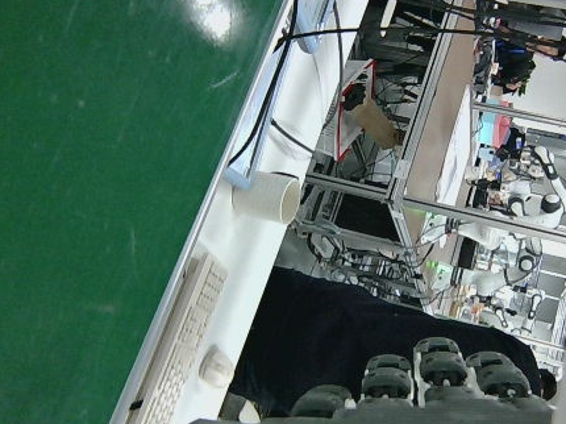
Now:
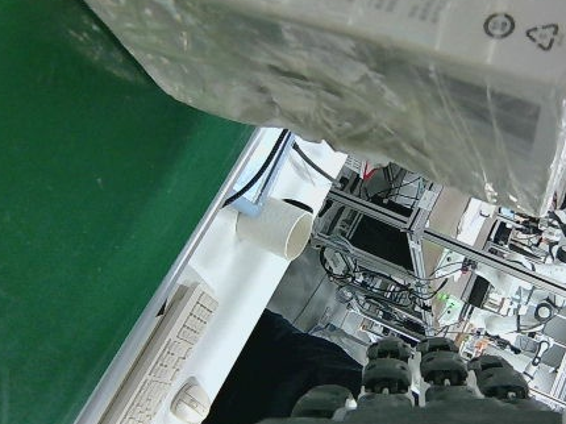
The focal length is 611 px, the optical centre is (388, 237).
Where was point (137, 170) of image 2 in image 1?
[180, 101]
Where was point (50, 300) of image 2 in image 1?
[136, 199]
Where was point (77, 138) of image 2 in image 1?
[141, 74]
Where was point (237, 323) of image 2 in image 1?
[246, 292]
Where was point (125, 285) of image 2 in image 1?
[181, 193]
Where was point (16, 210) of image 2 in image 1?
[110, 127]
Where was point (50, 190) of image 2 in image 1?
[129, 113]
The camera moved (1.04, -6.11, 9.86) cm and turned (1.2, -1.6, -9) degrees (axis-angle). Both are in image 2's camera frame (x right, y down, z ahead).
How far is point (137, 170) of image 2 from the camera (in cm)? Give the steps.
Match in image 1: (180, 101)
Lens distortion: small
Corrected for the turn = (180, 101) rotated by (-1.2, 1.6, 9) degrees = (222, 86)
Parallax in x = 222 − 137 = 85 px
Pixels from centre = 222 − 388 = -166 px
Depth = (focal length × move right − pixels from centre × move ahead) ÷ parallax = (611 × 1.04 − (-166) × 9.86) ÷ 85 = (635.44 − (-1636.76)) ÷ 85 = 2272.2 ÷ 85 = 26.7 cm
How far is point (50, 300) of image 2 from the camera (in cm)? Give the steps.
Match in image 1: (136, 199)
Lens distortion: small
Corrected for the turn = (136, 199) rotated by (-1.2, 1.6, 9) degrees = (164, 175)
Parallax in y = 175 − 300 = -125 px
Pixels from centre = 175 − 237 = -62 px
Depth = (focal length × move down − pixels from centre × move ahead) ÷ parallax = (611 × (-6.11) − (-62) × 9.86) ÷ (-125) = (-3733.21 − (-611.32)) ÷ (-125) = -3121.89 ÷ (-125) = 25.0 cm
